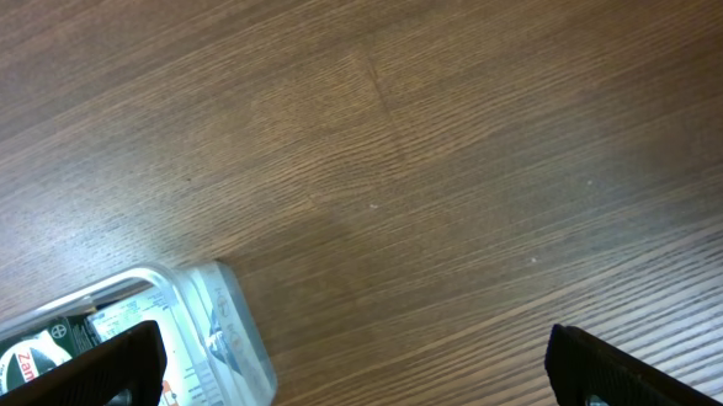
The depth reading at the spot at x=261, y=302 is 0.299m.
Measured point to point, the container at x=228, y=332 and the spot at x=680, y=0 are 0.394m apart.
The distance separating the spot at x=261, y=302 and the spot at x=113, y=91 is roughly 0.200m.
